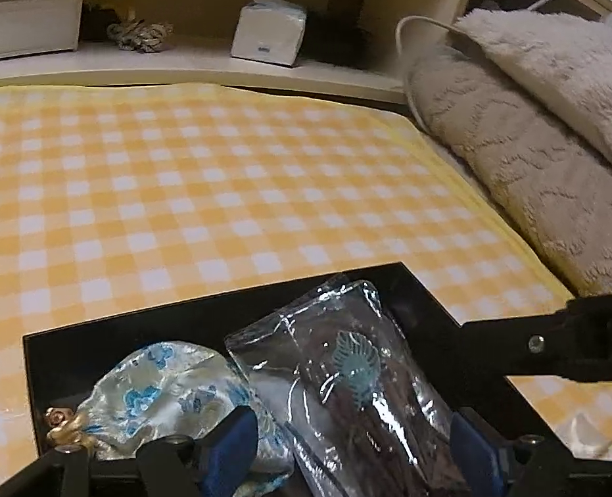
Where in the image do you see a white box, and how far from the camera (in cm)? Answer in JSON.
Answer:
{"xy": [18, 24], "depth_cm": 48.1}

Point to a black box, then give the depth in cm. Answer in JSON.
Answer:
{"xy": [422, 300], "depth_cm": 24.6}

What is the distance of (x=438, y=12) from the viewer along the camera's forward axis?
0.64 meters

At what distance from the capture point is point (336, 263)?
355 mm

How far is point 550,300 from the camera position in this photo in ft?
1.31

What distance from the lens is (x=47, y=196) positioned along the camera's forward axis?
34.0 cm

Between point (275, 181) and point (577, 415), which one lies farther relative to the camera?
point (275, 181)

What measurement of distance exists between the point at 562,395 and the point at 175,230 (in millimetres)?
303

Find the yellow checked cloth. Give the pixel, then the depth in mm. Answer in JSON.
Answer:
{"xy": [159, 192], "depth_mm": 376}

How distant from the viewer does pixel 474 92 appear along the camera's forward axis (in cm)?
56.1

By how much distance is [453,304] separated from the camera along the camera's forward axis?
1.165 ft

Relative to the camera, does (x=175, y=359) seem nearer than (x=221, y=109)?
Yes

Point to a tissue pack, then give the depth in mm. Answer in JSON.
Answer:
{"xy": [269, 31], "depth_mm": 611}

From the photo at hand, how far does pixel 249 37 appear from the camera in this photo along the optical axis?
2.020 ft

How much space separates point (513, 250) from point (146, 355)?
370mm

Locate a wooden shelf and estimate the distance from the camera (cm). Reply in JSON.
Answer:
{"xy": [198, 67], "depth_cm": 57.0}

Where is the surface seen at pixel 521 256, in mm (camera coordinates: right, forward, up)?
(208, 443, -4)

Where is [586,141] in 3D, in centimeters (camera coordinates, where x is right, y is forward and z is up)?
(31.9, 49.3, 13.3)

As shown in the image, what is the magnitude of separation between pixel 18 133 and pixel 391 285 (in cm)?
37.1

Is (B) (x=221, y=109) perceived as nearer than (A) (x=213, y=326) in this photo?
No

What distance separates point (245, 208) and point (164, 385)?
0.729 feet

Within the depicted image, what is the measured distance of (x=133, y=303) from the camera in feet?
0.92
